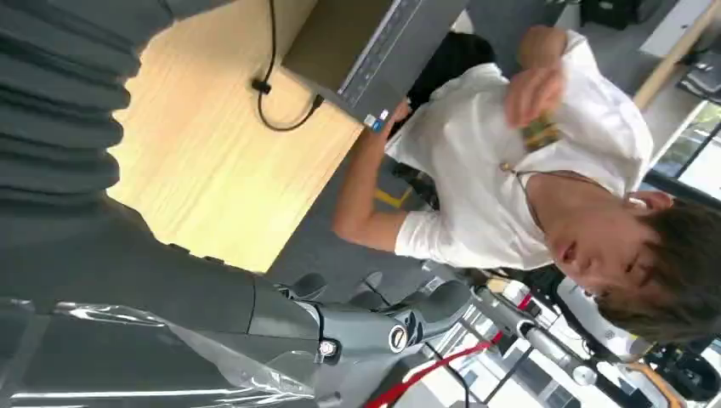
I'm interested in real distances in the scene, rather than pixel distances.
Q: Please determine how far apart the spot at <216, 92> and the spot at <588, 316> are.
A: approx. 154.8cm
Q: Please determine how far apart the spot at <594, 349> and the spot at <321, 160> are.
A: approx. 142.1cm
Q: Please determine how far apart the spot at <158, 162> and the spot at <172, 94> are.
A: approx. 8.4cm
